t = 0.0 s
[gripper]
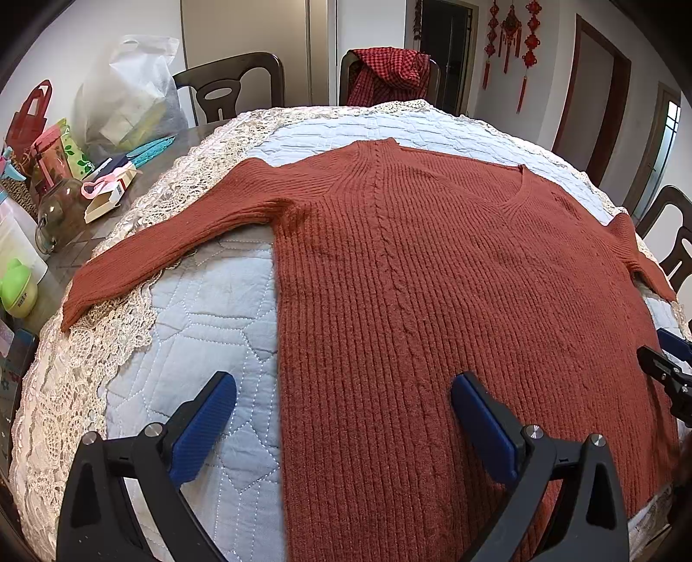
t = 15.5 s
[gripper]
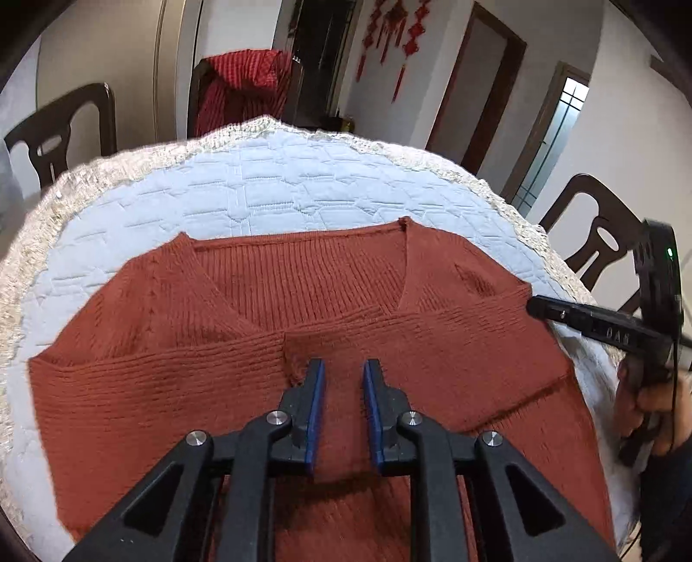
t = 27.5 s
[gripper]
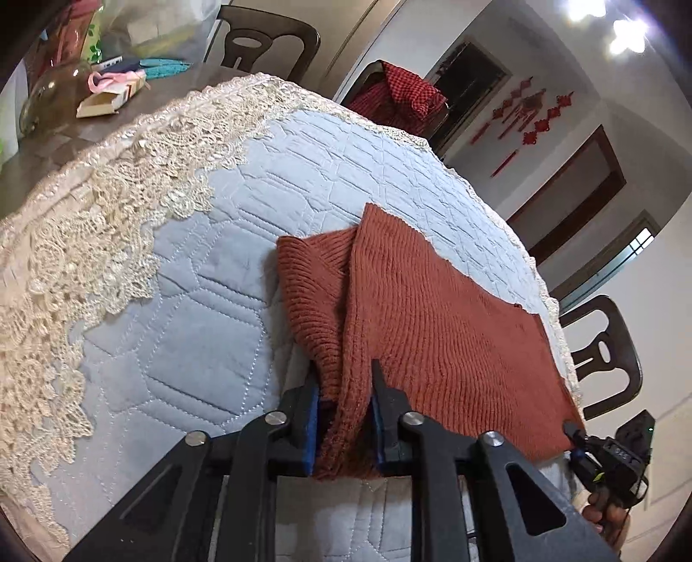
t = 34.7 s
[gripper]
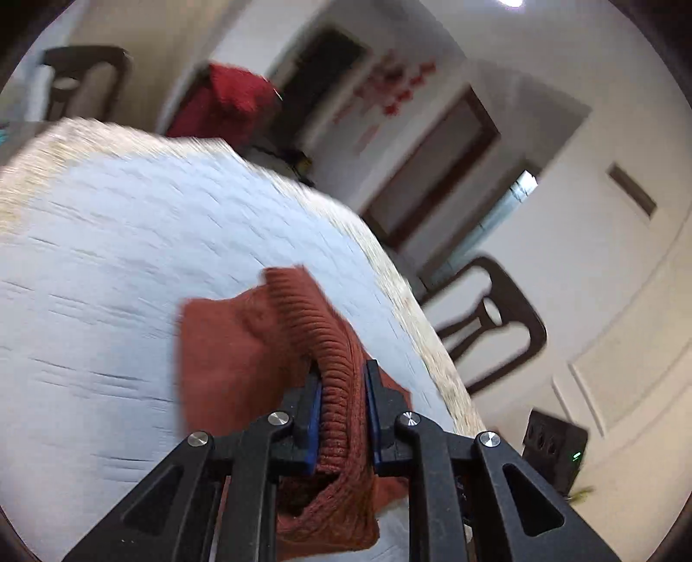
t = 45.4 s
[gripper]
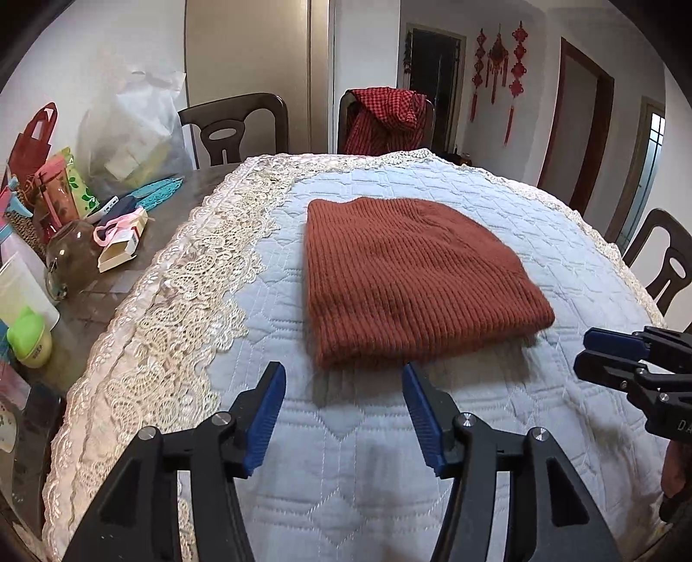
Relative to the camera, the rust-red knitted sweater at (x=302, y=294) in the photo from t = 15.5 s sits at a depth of 162mm.
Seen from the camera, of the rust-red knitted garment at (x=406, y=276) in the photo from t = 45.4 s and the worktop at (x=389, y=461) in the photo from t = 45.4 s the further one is the rust-red knitted garment.
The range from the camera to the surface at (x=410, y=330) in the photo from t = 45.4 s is 150mm.
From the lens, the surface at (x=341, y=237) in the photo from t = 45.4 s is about 206mm away.
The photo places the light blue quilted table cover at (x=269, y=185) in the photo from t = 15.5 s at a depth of 250mm.
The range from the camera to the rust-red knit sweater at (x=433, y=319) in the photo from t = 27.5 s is 175mm.
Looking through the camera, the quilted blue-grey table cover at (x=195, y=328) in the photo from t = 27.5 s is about 110mm away.
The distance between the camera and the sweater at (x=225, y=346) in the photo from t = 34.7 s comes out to 192mm.
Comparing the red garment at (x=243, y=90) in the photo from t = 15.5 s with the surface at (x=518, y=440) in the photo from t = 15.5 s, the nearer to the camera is the surface at (x=518, y=440) in the photo from t = 15.5 s.
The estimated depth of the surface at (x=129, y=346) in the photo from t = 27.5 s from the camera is 87mm.
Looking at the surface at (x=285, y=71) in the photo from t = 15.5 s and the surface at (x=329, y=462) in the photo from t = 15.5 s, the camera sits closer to the surface at (x=329, y=462) in the photo from t = 15.5 s.
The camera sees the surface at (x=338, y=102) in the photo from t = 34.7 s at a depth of 2704mm.
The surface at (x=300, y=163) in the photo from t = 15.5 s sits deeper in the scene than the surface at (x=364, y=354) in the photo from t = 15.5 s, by 165mm.
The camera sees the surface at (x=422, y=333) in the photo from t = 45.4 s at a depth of 147mm.
